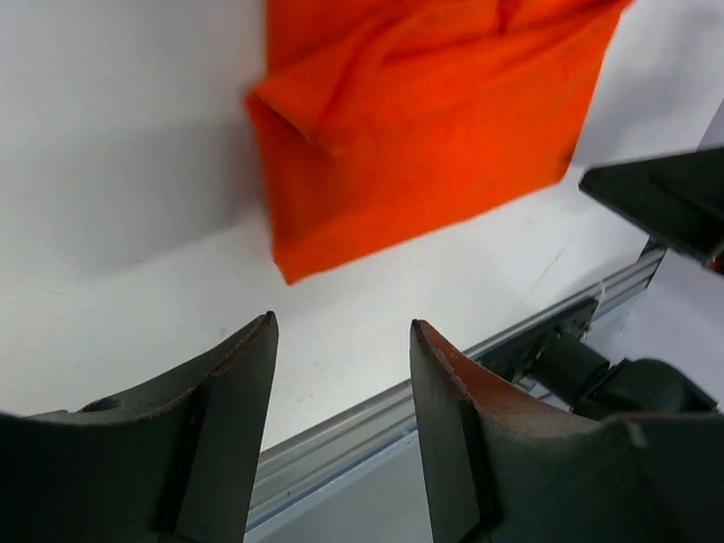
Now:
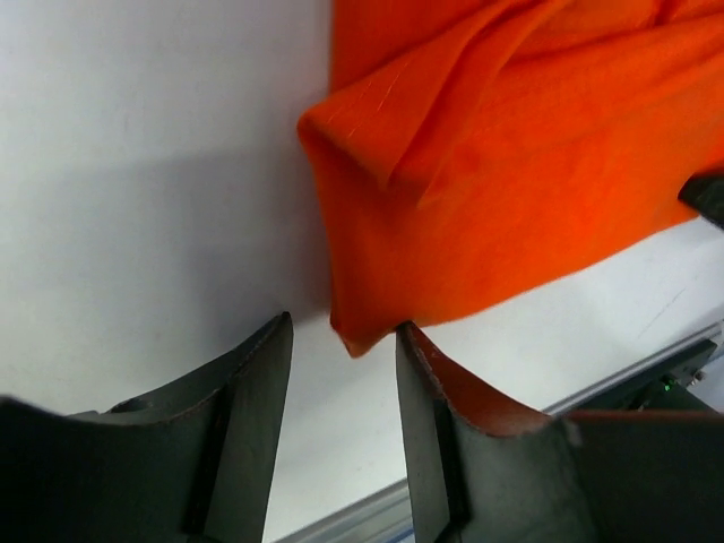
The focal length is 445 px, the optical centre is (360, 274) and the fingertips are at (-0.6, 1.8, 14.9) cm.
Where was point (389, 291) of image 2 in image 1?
[316, 225]
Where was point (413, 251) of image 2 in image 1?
[332, 195]
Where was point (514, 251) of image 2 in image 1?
[410, 199]
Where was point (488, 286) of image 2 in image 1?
[393, 226]
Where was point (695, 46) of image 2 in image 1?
[525, 48]
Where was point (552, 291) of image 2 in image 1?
[449, 240]
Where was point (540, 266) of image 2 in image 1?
[432, 214]
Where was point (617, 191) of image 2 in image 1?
[487, 158]
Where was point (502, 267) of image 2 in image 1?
[403, 211]
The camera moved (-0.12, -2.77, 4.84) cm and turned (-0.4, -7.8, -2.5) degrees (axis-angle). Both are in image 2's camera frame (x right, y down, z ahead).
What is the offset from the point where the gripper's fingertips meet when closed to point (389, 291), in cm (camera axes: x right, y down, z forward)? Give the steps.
In image 1: (316, 225)
Lens distortion: small
Without the rotation = (316, 225) rotated by (0.4, 7.8, 2.5) degrees = (379, 221)
Parallax in y = 221 − 291 = -70 px
Pixels from centre = 221 − 274 = -53 px
Depth = (focal length × move down − pixels from centre × move ahead) ÷ parallax = (445 × (-2.77) − (-53) × 4.84) ÷ (-70) = (-1232.65 − (-256.52)) ÷ (-70) = -976.13 ÷ (-70) = 13.9 cm
Right of the camera = (x − centre x) × depth ÷ focal length = (389 − 360) × 13.9 ÷ 445 = 0.9 cm
Down from the camera = (y − centre y) × depth ÷ focal length = (291 − 274) × 13.9 ÷ 445 = 0.5 cm
Offset = (right, down, depth) − fingertips = (0.9, 0.5, 13.9) − (-0.6, 1.8, 14.9) = (1.5, -1.3, -1.0) cm
If I closed now, would that point be between the fingertips? maybe
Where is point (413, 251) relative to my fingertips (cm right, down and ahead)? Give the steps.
In image 1: (332, 195)
Lens distortion: small
Without the rotation = (332, 195) rotated by (0.4, 7.8, 2.5) degrees = (396, 192)
Parallax in y = 192 − 251 = -59 px
Pixels from centre = 192 − 274 = -82 px
Depth = (focal length × move down − pixels from centre × move ahead) ÷ parallax = (445 × (-2.77) − (-82) × 4.84) ÷ (-59) = (-1232.65 − (-396.88)) ÷ (-59) = -835.77 ÷ (-59) = 14.2 cm
Right of the camera = (x − centre x) × depth ÷ focal length = (413 − 360) × 14.2 ÷ 445 = 1.7 cm
Down from the camera = (y − centre y) × depth ÷ focal length = (251 − 274) × 14.2 ÷ 445 = -0.7 cm
Offset = (right, down, depth) − fingertips = (1.7, -0.7, 14.2) − (-0.6, 1.8, 14.9) = (2.3, -2.5, -0.7) cm
If I closed now, would that point be between the fingertips? no
